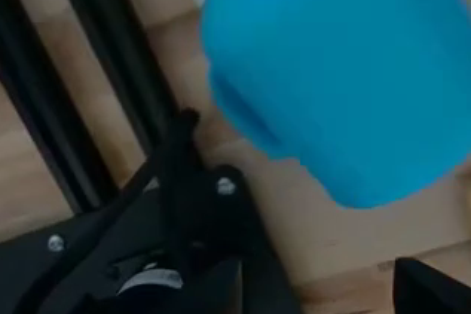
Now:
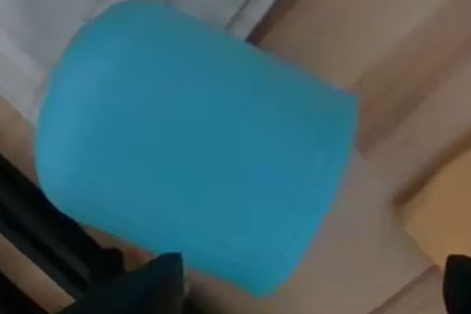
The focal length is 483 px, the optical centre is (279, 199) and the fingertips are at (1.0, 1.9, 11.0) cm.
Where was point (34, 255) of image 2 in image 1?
[118, 84]
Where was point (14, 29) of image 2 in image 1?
out of view
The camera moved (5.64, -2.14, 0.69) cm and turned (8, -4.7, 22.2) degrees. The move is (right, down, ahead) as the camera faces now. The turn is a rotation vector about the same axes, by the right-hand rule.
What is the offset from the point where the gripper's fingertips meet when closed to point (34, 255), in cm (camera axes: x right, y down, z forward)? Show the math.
Match in image 1: (118, 84)
Lens distortion: small
Without the rotation = (118, 84) rotated by (-8, 4.7, -22.2) degrees = (145, 212)
Disparity in x = 145 - 34 = 111 px
Pixels from centre = 145 - 279 = -134 px
Depth = (focal length * move right - pixels from centre * move ahead) / disparity = (483 * 5.64 - (-134) * 0.69) / 111 = (2724.12 - (-92.46)) / 111 = 2816.58 / 111 = 25.4 cm
Right of the camera = (x - centre x) * depth / focal length = (34 - 279) * 25.4 / 483 = -12.9 cm
Down from the camera = (y - centre y) * depth / focal length = (255 - 199) * 25.4 / 483 = 2.9 cm
From the fingertips = (right, down, depth) - fingertips = (-12.9, 2.9, 25.4) - (1.0, 1.9, 11.0) = (-13.9, 1.0, 14.4) cm
Between the fingers? no
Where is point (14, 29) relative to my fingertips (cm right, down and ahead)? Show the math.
Match in image 1: out of view, so can't triangulate
Estimated depth ~ 21.7 cm
Right of the camera ~ -12.1 cm
Down from the camera ~ -7.7 cm
From the fingertips = (right, down, depth) - fingertips = (-12.1, -7.7, 21.7) - (1.0, 1.9, 11.0) = (-13.1, -9.6, 10.7) cm
Between the fingers? no
